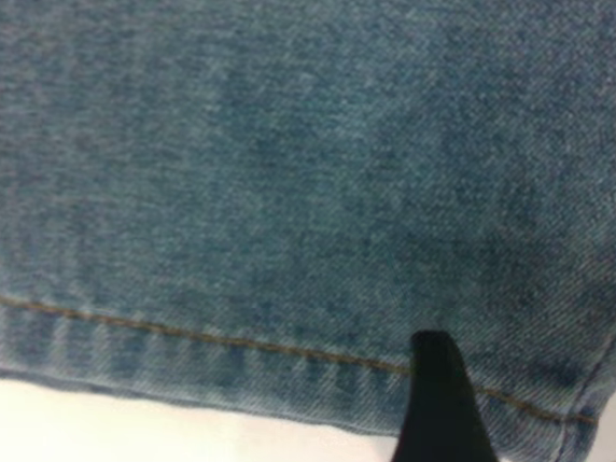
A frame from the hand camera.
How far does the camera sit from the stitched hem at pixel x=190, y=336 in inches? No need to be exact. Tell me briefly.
That's 5 in.
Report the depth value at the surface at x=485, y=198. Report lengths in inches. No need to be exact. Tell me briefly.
The camera is 4 in from the surface at x=485, y=198.
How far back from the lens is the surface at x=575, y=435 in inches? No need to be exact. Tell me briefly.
Looks like 5 in.
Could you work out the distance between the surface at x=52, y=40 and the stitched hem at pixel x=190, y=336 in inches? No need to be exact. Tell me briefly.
Best guess: 2 in.
